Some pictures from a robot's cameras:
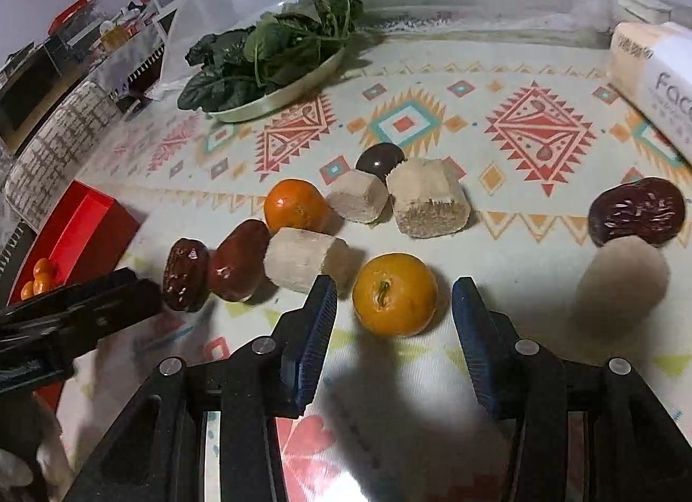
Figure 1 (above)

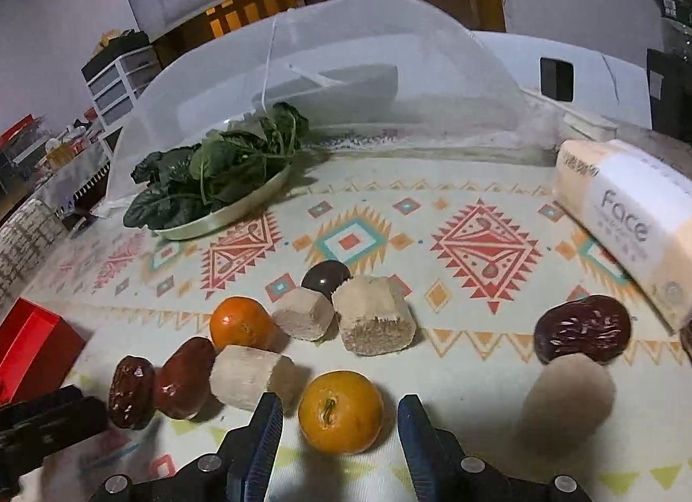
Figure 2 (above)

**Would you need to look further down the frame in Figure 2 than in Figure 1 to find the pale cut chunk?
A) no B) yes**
B

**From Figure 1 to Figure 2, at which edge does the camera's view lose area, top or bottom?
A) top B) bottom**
B

